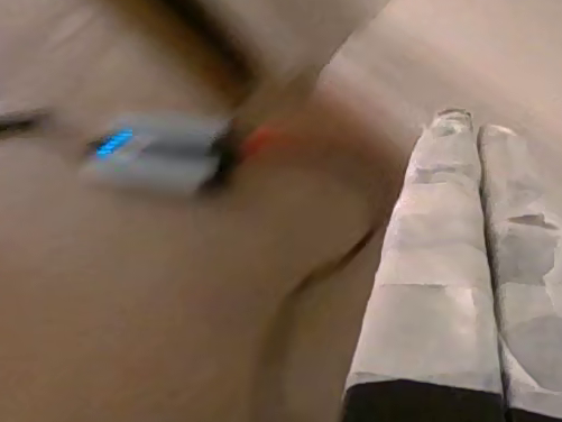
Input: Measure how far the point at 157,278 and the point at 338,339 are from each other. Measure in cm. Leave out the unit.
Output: 32.1
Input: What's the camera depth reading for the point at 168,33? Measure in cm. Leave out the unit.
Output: 102.6
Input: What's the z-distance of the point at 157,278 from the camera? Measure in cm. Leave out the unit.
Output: 117.1
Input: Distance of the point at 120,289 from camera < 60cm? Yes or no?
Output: No.
